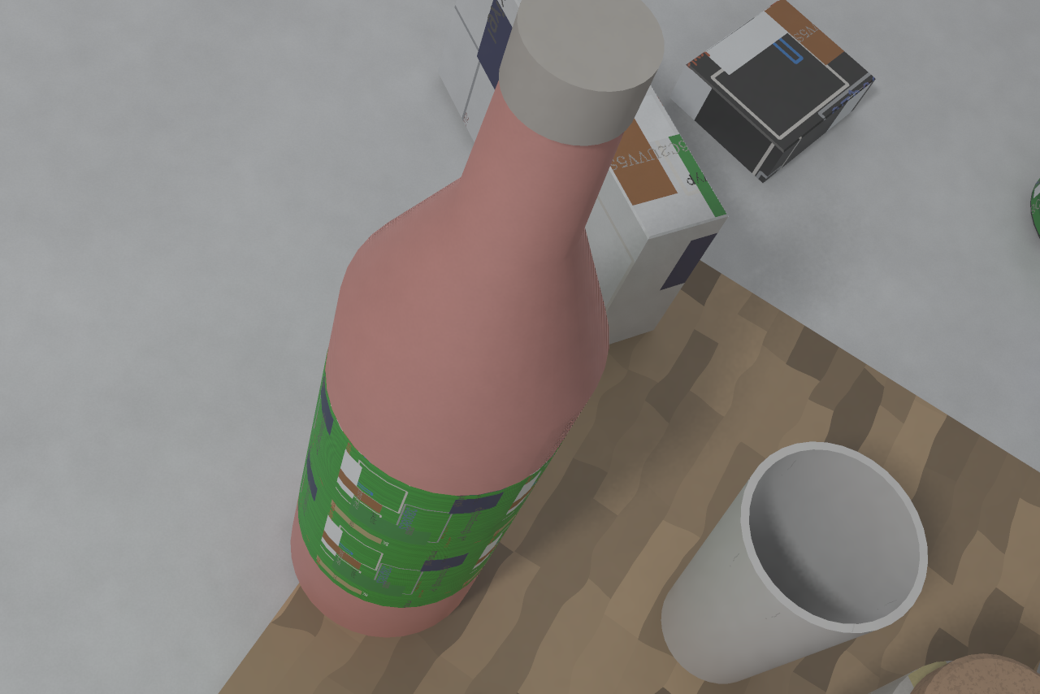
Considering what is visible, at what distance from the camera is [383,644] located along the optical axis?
1.581ft

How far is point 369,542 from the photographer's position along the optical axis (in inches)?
15.74

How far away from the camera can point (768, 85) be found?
63.6 cm

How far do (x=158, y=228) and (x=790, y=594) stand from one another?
0.311 metres

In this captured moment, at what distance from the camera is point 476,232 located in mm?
286

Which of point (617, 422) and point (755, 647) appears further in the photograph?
point (617, 422)

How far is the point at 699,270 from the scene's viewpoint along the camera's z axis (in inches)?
23.72

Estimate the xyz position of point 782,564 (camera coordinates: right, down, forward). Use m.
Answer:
(0.105, 0.087, 0.499)

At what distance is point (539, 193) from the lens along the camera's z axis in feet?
0.875

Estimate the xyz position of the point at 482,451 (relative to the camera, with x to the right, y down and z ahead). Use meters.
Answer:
(-0.010, 0.028, 0.328)

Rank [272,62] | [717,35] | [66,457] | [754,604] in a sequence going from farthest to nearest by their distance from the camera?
[717,35] > [272,62] > [66,457] > [754,604]

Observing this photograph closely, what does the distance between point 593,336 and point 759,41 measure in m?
0.374

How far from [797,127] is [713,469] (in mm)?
188

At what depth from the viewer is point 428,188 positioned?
59.1 cm

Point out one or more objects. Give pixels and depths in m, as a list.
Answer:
- box [771, 88]: 0.635 m
- cup [810, 552]: 0.483 m

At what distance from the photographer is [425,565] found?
40.8 cm

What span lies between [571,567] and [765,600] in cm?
11.9

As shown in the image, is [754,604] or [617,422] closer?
[754,604]
